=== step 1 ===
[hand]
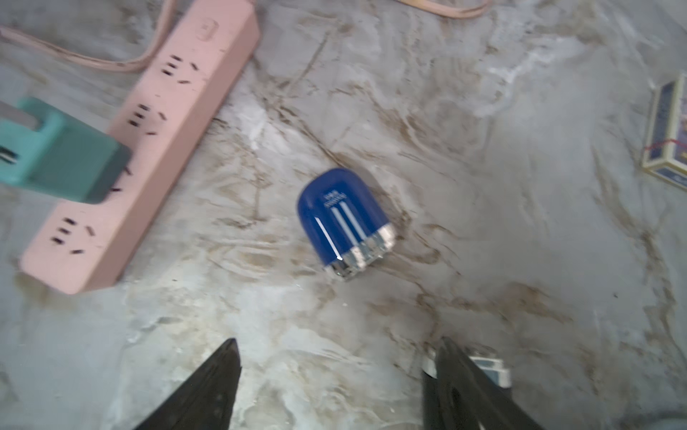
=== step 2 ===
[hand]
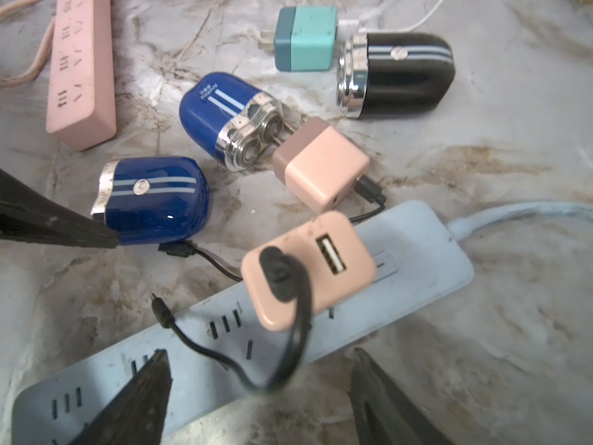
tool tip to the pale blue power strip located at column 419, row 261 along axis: 3.3 centimeters
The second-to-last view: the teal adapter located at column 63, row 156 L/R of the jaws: left
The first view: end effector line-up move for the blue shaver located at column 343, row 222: right: 0.3 centimeters / up: 1.1 centimeters
